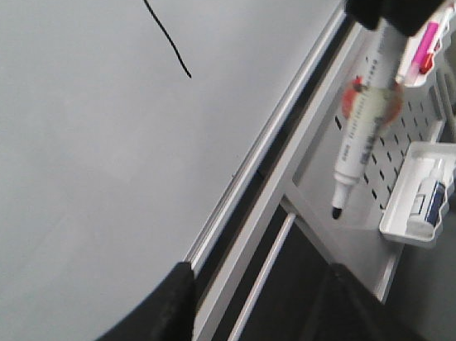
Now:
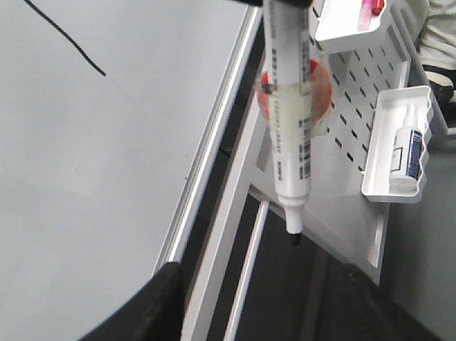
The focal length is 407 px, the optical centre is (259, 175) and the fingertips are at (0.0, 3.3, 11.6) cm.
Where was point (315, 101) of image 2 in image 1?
[389, 109]
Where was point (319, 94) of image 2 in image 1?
[392, 106]
